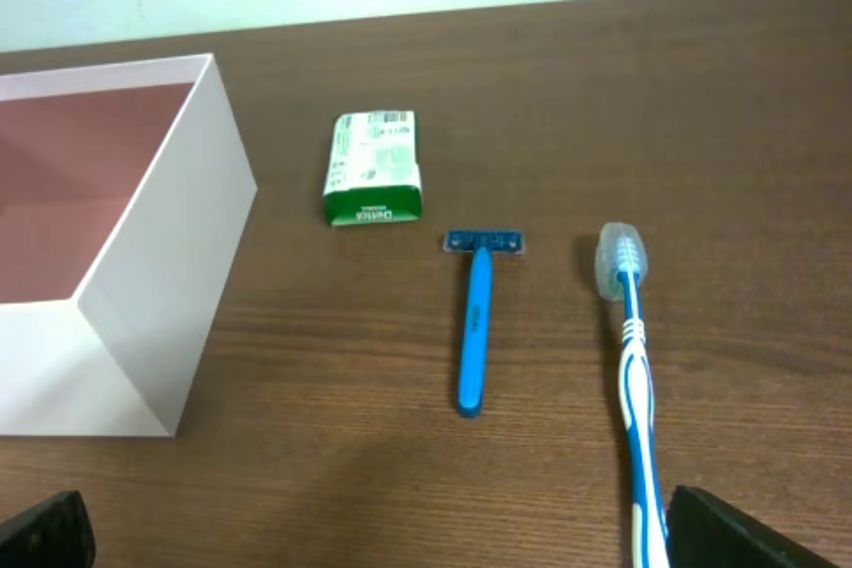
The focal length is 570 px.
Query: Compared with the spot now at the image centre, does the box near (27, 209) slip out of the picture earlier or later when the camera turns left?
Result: Later.
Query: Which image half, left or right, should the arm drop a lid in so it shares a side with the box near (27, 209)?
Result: Left.
